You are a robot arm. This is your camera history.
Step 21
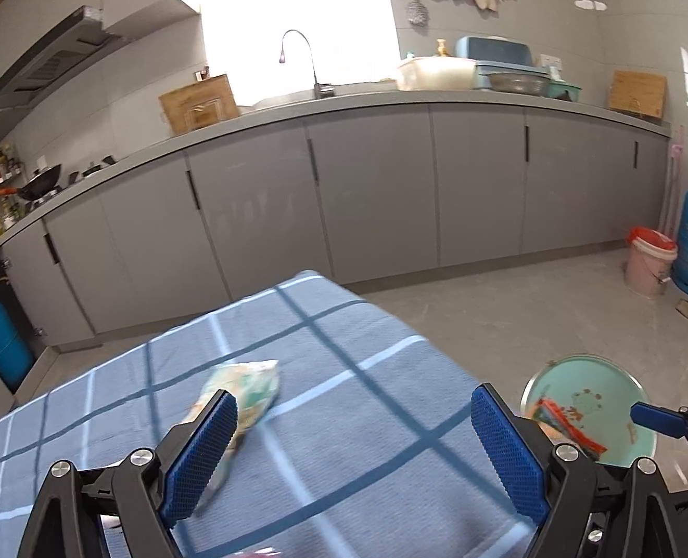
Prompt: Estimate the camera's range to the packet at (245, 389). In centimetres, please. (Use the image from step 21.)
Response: Roughly 25.6 centimetres.

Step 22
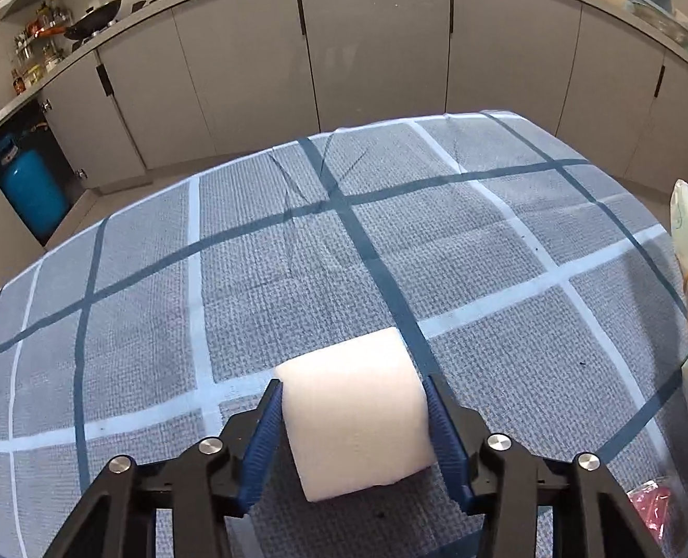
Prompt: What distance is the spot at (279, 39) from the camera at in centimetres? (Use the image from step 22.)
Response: Roughly 77.9 centimetres.

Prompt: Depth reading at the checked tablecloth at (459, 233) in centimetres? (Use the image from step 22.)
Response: Roughly 19.4 centimetres.

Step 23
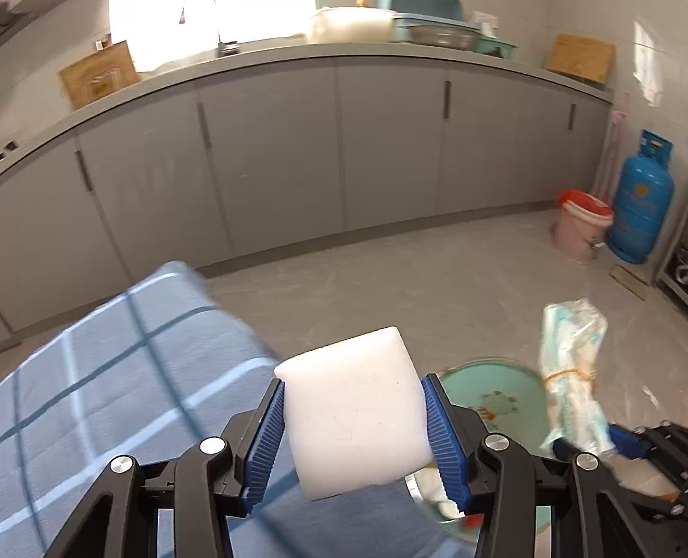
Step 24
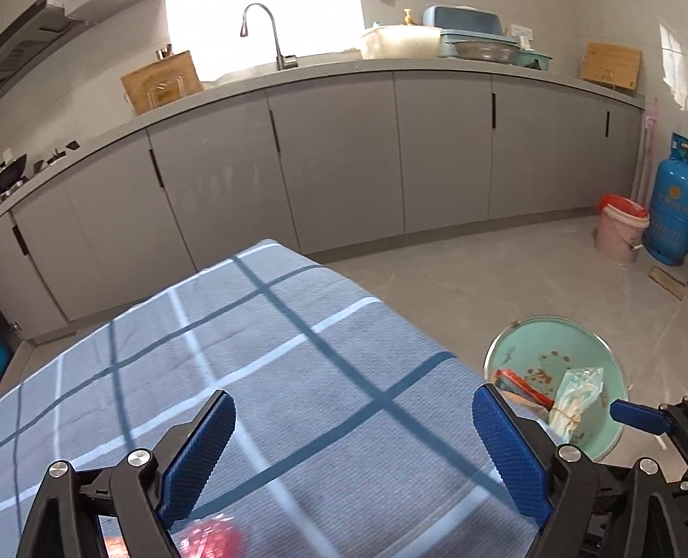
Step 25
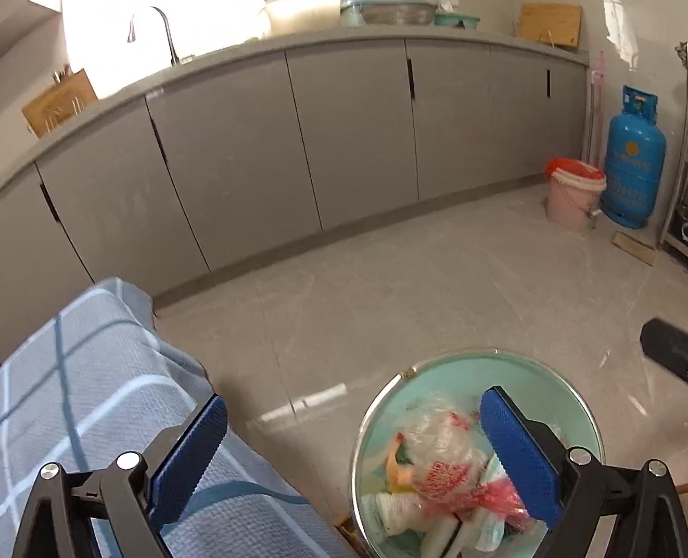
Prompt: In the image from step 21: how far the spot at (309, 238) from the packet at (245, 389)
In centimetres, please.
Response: Roughly 94.5 centimetres.

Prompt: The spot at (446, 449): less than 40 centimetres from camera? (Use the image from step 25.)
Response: Yep.

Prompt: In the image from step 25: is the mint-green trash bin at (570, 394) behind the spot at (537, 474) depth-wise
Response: Yep.

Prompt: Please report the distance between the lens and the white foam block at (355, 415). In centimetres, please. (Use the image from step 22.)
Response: Roughly 10.6 centimetres.

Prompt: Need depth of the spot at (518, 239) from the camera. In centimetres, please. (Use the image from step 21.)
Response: Roughly 125.1 centimetres.

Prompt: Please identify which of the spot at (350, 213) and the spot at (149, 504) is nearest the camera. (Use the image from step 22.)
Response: The spot at (149, 504).

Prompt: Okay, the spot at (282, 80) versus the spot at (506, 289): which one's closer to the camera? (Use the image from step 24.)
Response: The spot at (282, 80).

